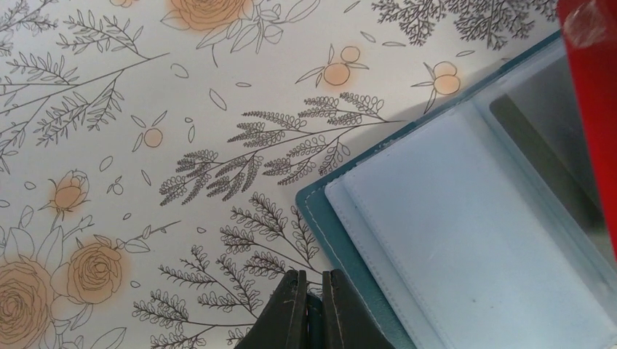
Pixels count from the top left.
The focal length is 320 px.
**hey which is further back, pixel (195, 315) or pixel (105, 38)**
pixel (105, 38)

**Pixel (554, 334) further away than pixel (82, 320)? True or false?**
false

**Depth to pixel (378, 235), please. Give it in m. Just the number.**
0.114

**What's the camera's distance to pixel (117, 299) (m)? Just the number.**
0.136

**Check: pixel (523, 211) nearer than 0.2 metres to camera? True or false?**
true

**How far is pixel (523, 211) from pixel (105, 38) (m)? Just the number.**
0.200

